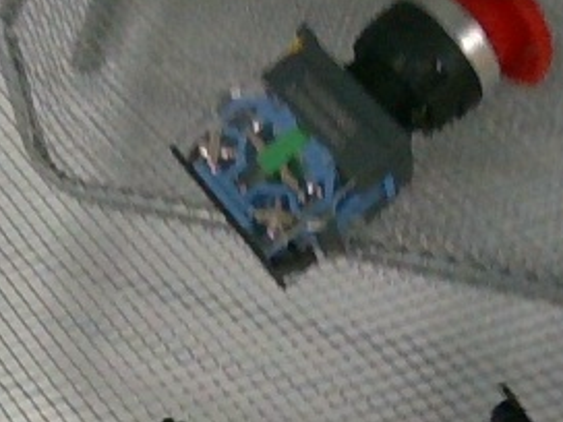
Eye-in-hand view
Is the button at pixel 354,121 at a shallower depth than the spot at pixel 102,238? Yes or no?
yes
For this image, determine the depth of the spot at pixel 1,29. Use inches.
about 8.3 in
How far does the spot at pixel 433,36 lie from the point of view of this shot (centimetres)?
about 19.0 cm
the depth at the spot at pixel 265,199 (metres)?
about 0.184 m
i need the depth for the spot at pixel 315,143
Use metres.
about 0.185 m
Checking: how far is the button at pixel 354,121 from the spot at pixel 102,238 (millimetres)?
about 122 mm
